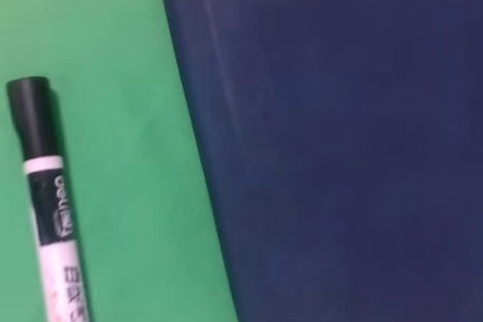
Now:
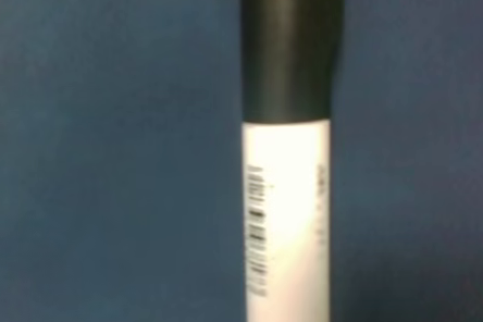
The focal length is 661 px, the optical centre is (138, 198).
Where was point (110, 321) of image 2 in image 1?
[313, 63]
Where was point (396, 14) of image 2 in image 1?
out of view
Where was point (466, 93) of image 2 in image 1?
out of view
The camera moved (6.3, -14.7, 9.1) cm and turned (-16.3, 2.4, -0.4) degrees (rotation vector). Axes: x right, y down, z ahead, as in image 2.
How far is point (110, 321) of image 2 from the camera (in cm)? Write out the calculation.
In image 1: (313, 63)
Lens distortion: small
With the camera's turn undone = (313, 63) rotated by (16.3, -2.4, 0.4) degrees = (302, -147)
Parallax in y = -147 - 321 = -468 px
Pixels from centre = -147 - 198 = -345 px
Depth = (focal length * move down - pixels from centre * move ahead) / parallax = (661 * (-14.7) - (-345) * 9.1) / (-468) = (-9716.7 - (-3139.5)) / (-468) = -6577.2 / (-468) = 14.1 cm
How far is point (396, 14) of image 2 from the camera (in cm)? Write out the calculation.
In image 1: out of view, so can't triangulate
Depth ≈ 13.1 cm
